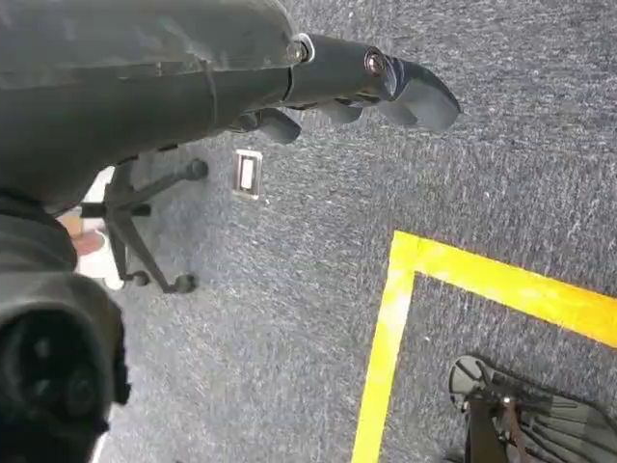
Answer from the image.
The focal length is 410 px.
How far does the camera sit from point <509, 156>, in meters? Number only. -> 0.513
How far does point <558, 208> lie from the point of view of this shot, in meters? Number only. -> 0.473
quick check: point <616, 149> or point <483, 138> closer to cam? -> point <616, 149>
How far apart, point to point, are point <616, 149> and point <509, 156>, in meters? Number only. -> 0.121
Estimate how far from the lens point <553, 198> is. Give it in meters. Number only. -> 0.477
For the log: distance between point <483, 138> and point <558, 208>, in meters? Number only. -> 0.136
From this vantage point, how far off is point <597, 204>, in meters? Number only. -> 0.444
